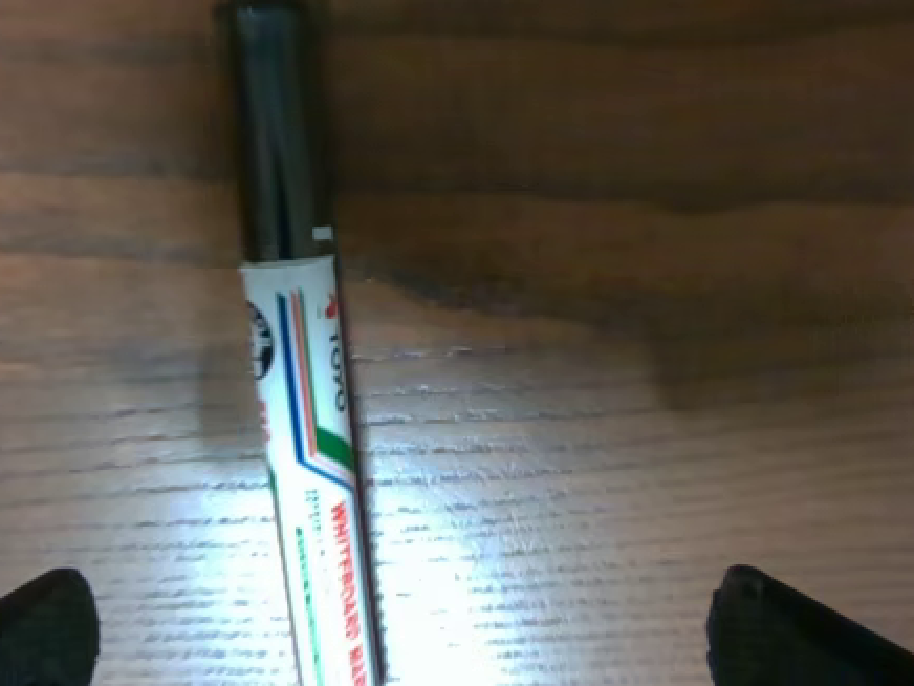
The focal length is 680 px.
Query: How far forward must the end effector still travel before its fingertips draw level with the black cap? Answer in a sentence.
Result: The approach-axis offset between the TCP and the black cap is 0.043 metres.
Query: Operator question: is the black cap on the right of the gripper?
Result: no
